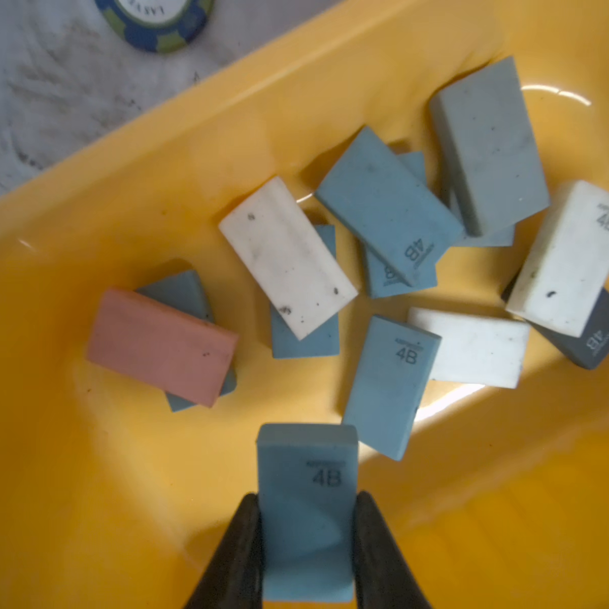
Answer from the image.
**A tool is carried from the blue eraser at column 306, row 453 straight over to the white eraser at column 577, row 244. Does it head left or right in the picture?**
Right.

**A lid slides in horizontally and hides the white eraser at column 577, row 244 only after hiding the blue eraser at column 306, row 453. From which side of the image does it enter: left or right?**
Left.

